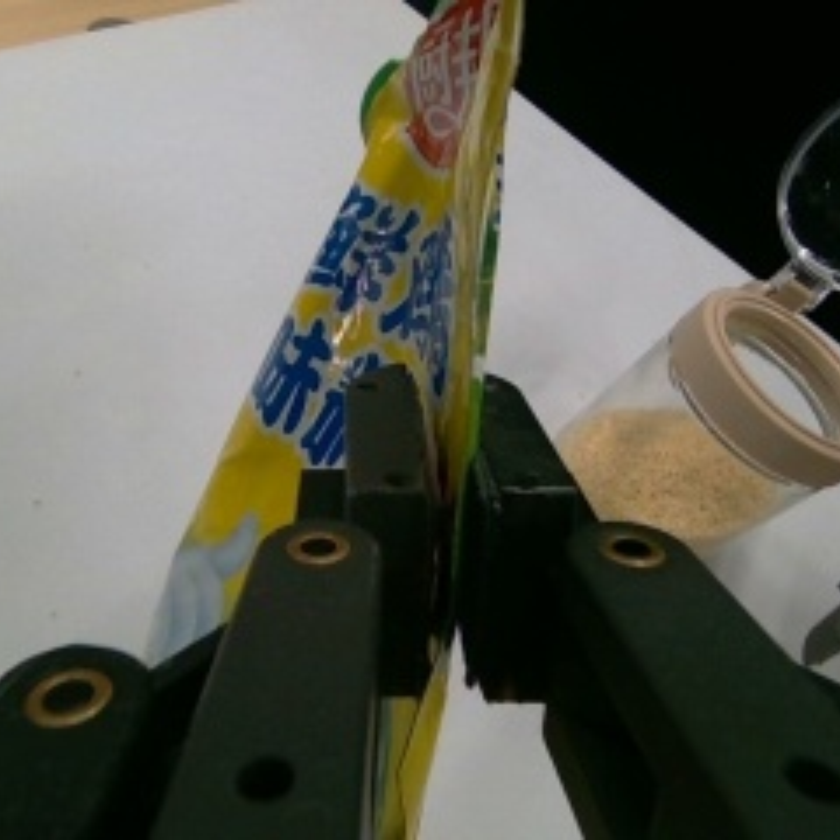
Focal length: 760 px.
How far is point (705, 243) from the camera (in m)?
0.52
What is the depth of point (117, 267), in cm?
29.3
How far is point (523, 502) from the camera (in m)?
0.08
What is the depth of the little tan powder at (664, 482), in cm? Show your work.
True size: about 6.7 cm
Edges: (589, 421), (728, 534)
Apparent size = sqrt((728 - 589)^2 + (534 - 421)^2) = 179 px
Depth = focal length * true size / apparent size = 760 * 6.7 / 179 = 28.4 cm
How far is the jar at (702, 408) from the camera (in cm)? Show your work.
True size: about 7.4 cm
Edges: (658, 341), (772, 513)
Apparent size = sqrt((772 - 658)^2 + (513 - 341)^2) = 206 px
Depth = focal length * true size / apparent size = 760 * 7.4 / 206 = 27.3 cm
